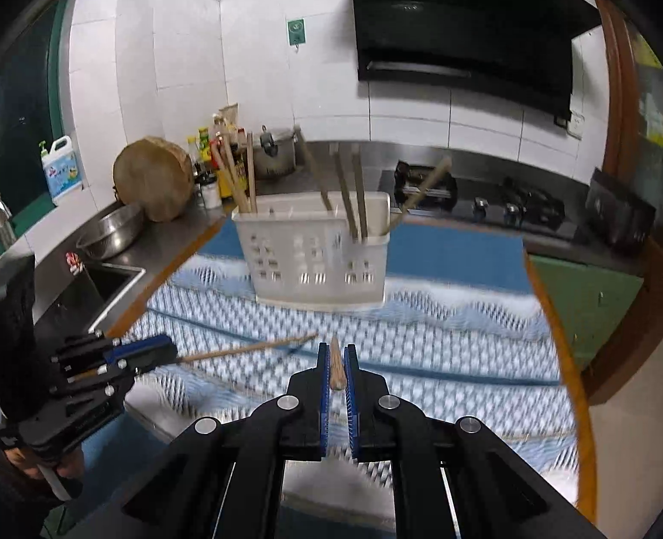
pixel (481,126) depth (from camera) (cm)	83.5
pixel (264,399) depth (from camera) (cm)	26.2
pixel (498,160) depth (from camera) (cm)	86.9
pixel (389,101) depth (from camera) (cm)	88.9
